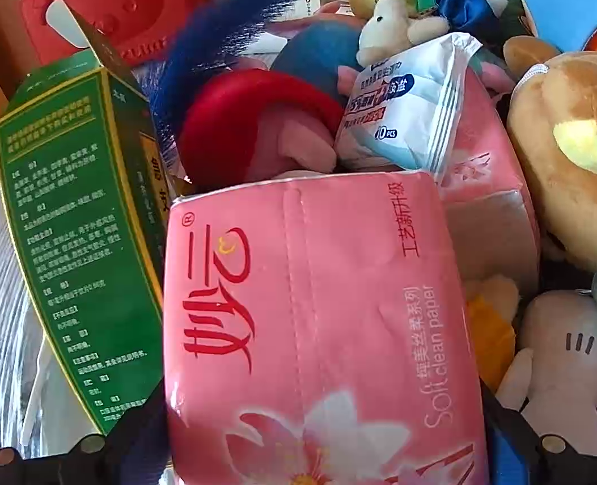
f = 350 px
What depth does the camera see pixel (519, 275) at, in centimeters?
Close to 13.7 centimeters.
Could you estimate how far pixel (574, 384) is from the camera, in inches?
The camera is 3.5 inches from pixel (574, 384).
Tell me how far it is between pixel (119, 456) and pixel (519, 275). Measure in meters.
0.166 meters or so.
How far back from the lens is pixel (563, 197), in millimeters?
Approximately 106 millimeters.
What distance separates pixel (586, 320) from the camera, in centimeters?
Close to 10.3 centimeters.
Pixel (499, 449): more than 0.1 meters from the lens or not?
No
